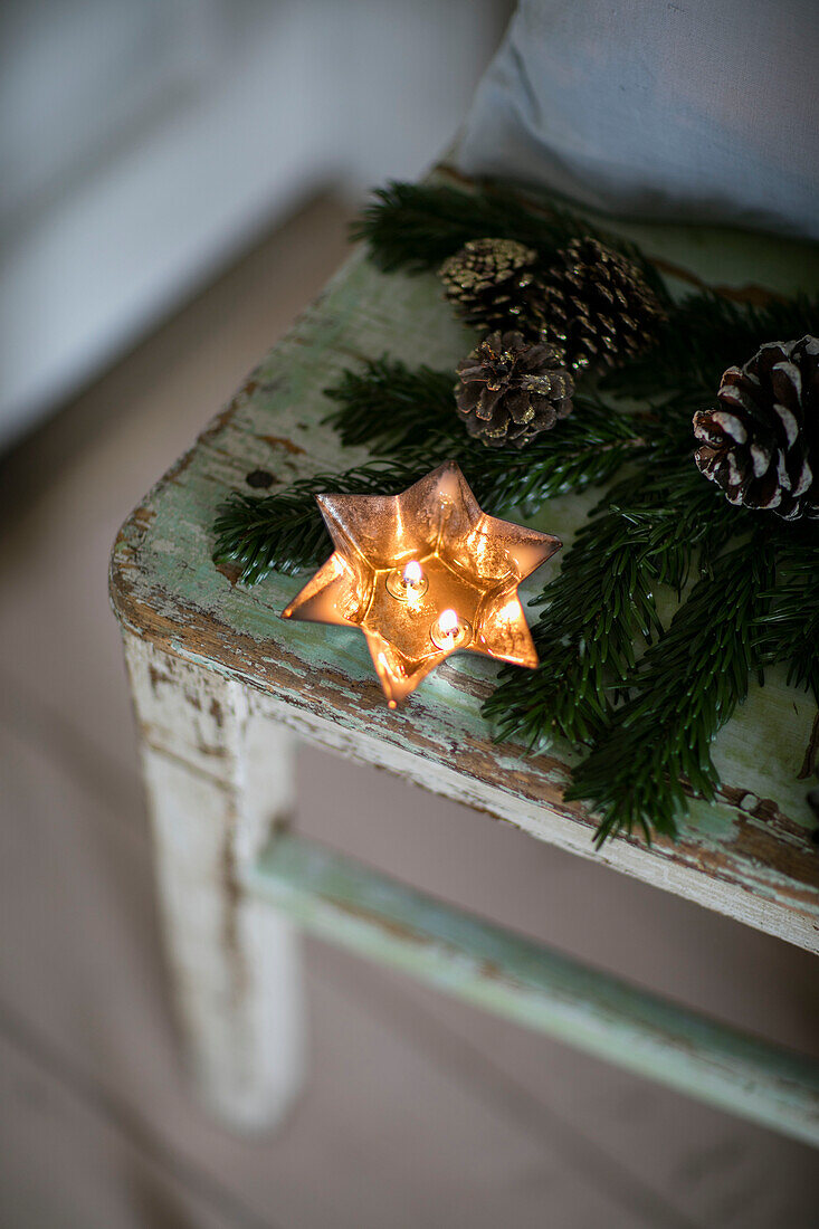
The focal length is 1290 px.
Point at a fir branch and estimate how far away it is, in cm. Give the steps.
Pixel: (482, 467)
Endpoints: (217, 523), (634, 427)
Apparent size = √((634 - 217)² + (523 - 427)²) = 428 px
Real size ≈ 18.9 cm
Depth = focal length × real size / apparent size = 1290 × 18.9 / 428 = 57.0 cm
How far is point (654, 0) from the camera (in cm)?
59.9
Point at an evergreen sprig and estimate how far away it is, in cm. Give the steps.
Pixel: (466, 219)
Endpoints: (361, 217), (638, 248)
Apparent size = √((638 - 361)² + (248 - 217)²) = 279 px
Real size ≈ 14.5 cm
Depth = focal length × real size / apparent size = 1290 × 14.5 / 279 = 67.0 cm
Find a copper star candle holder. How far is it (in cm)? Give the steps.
Pixel: (425, 579)
Endpoints: (318, 569), (517, 584)
Apparent size = √((517 - 318)² + (584 - 569)²) = 200 px
Real size ≈ 8.4 cm
Depth = focal length × real size / apparent size = 1290 × 8.4 / 200 = 54.2 cm
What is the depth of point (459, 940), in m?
0.705
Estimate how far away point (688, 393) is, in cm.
60.4
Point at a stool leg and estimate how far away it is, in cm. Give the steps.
Pixel: (206, 892)
Endpoints: (187, 663), (257, 1127)
Apparent size = √((257 - 187)² + (1127 - 663)²) = 469 px
Real size ≈ 26.6 cm
Depth = focal length × real size / apparent size = 1290 × 26.6 / 469 = 73.2 cm
